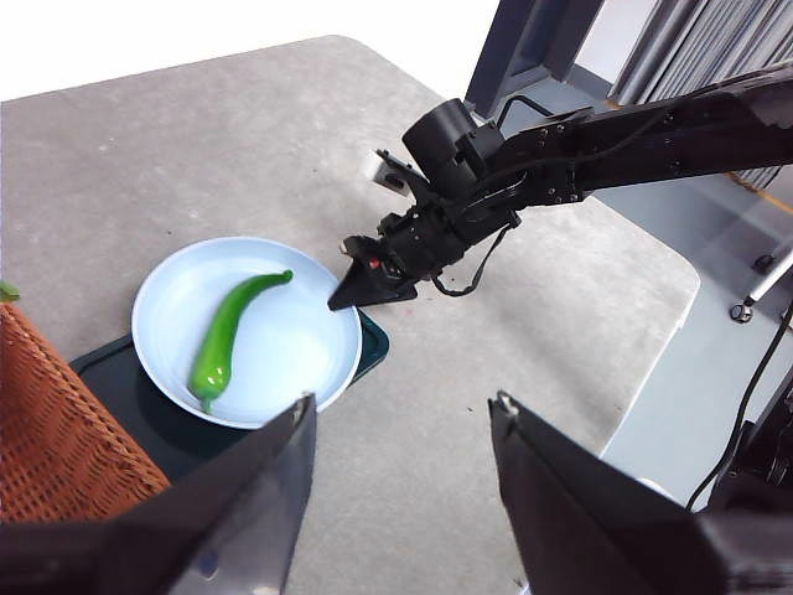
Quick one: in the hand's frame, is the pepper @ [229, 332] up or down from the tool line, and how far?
down: 0.143 m
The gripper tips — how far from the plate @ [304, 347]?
0.433 m
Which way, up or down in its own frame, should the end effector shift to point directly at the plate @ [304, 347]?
down
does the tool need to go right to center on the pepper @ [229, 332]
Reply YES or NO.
NO
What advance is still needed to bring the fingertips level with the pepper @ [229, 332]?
0.367 m
